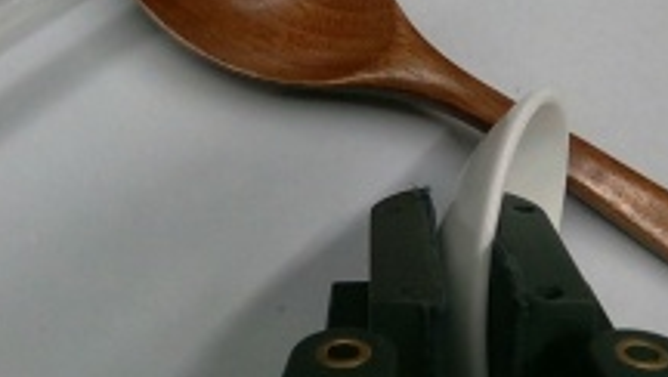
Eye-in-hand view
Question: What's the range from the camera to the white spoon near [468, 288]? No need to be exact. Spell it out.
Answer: nine centimetres

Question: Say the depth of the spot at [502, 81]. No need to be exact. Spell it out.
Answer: fifteen centimetres

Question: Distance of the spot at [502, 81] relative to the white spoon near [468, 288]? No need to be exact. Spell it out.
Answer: seven centimetres

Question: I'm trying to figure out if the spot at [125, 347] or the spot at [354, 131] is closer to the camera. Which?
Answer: the spot at [125, 347]

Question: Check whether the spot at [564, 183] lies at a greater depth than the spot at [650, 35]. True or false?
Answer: false

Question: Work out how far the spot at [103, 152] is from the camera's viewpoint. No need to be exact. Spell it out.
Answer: thirteen centimetres

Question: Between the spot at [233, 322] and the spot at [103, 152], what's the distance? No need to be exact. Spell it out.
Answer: four centimetres

